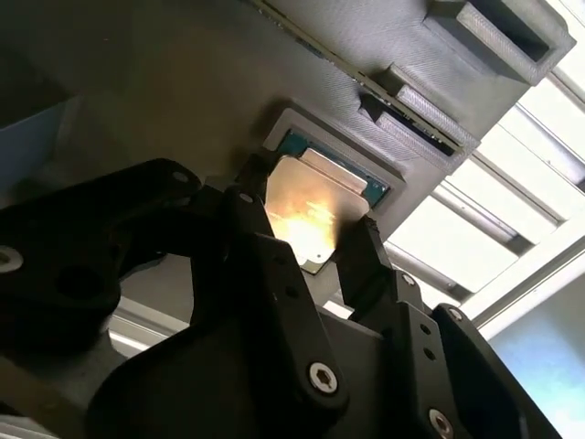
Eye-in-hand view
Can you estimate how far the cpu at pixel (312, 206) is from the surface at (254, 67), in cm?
5.6
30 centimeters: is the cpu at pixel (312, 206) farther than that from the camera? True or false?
false
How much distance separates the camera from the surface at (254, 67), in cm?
13.1
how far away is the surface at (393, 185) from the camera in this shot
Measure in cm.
14.5
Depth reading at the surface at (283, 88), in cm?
13.4
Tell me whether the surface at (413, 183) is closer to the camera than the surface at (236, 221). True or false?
false
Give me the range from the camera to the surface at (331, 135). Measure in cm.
13.4
